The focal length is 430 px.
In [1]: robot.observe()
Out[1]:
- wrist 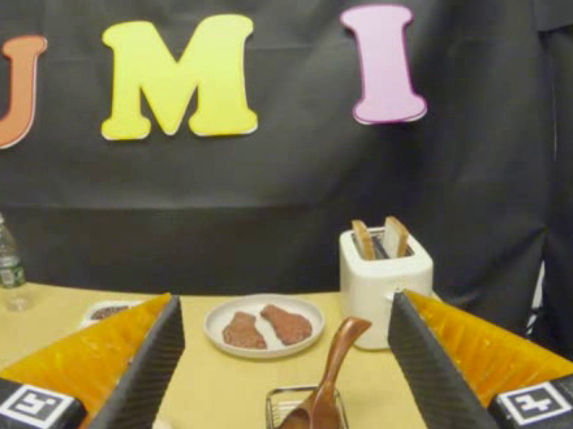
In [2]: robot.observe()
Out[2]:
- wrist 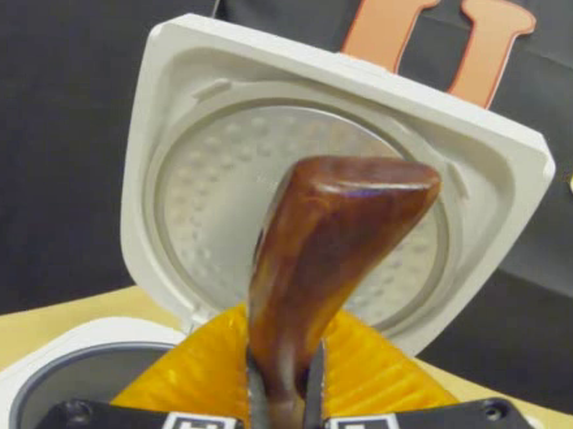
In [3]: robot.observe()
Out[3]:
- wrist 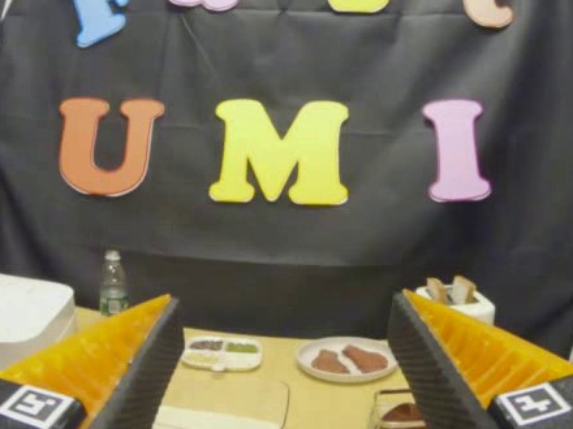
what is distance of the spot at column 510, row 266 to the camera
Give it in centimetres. 103.2 cm
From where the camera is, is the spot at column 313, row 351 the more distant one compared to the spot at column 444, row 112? no
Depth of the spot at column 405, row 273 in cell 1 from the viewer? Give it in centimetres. 57.5 cm
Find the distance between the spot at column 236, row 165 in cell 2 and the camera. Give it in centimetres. 21.3 cm
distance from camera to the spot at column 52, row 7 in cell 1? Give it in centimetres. 77.6 cm
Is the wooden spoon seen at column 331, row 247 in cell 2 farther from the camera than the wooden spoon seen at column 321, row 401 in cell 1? no
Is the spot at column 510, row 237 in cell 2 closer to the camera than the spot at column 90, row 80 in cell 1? yes
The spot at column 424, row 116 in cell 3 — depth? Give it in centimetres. 106.1 cm
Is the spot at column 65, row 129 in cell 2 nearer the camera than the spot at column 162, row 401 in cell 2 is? no
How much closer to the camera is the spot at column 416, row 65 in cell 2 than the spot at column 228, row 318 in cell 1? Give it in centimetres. 12.9 cm
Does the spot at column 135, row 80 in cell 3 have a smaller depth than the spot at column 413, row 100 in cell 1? no
